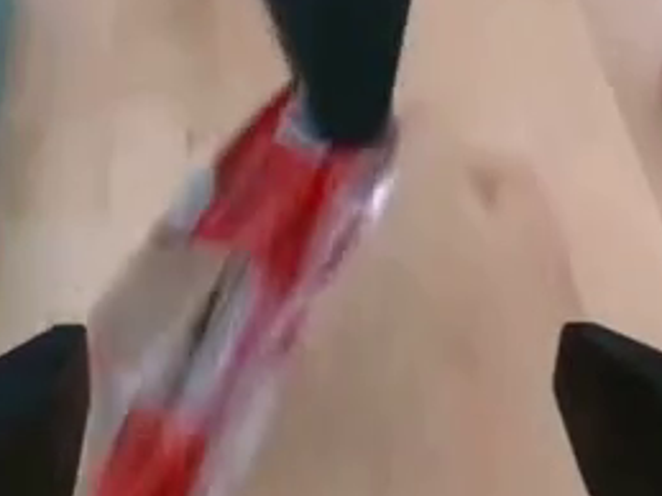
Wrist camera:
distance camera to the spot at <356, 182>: 15.2cm
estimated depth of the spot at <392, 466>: 28.8cm
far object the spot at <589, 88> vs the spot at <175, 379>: the spot at <589, 88>
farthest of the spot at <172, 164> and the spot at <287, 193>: the spot at <172, 164>
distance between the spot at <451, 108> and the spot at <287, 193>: 24.6cm
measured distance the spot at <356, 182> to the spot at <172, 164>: 21.2cm
